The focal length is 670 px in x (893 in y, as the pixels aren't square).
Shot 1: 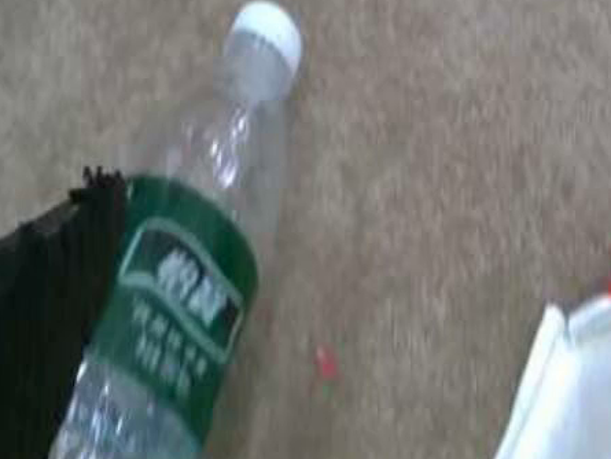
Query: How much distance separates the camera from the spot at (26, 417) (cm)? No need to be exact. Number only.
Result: 9
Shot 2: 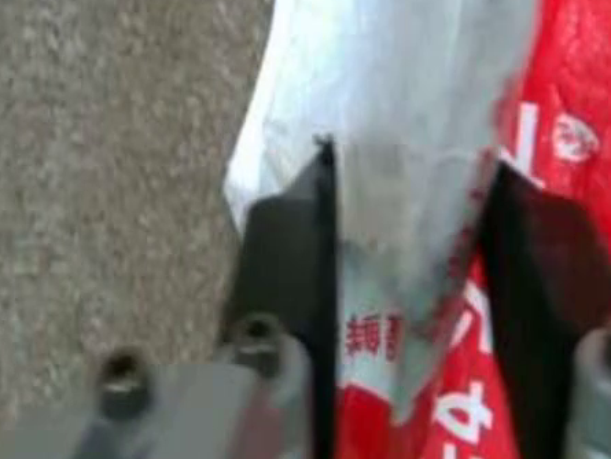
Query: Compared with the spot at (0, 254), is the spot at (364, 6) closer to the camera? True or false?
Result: true
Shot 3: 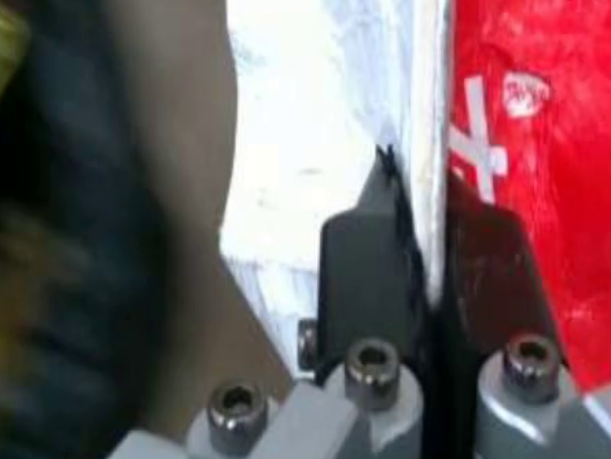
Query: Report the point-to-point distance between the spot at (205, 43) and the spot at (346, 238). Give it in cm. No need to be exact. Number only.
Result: 50
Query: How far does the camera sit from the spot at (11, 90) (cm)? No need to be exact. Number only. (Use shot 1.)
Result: 31
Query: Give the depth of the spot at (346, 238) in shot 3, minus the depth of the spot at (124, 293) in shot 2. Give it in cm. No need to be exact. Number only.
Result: -3
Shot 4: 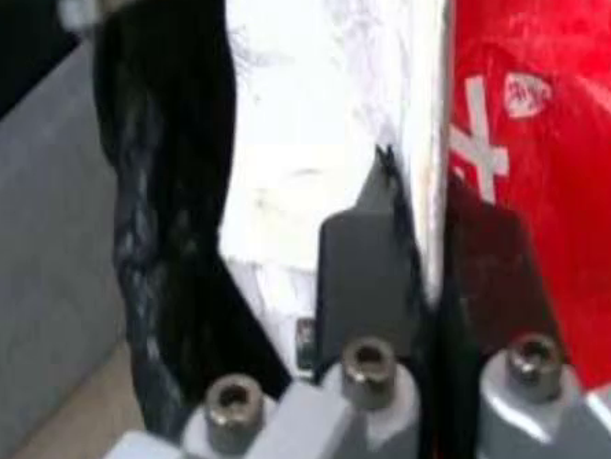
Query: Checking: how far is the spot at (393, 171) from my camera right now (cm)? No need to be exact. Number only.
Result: 13
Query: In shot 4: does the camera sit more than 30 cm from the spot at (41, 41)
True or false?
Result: true
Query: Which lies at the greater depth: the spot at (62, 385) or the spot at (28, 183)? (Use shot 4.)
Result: spot at (62, 385)
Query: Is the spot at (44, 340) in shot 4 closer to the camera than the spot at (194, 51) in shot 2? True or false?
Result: false
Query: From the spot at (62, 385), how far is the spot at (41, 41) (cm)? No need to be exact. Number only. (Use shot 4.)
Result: 23
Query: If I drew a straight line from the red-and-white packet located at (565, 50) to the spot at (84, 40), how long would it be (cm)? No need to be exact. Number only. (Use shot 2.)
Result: 10
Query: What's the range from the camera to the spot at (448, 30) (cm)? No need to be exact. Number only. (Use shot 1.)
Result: 32
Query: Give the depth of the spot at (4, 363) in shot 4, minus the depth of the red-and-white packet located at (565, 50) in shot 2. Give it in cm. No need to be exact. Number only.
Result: 43
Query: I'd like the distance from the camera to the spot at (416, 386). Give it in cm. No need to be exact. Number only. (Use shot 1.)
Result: 25
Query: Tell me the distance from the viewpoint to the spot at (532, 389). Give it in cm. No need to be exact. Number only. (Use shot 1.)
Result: 25
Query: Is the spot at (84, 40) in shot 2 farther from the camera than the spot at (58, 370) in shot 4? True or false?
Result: false
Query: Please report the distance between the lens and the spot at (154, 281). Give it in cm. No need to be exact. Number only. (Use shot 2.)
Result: 15
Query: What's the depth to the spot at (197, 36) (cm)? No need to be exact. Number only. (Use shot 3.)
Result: 59
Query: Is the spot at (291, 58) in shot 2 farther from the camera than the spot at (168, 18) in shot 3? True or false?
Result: false
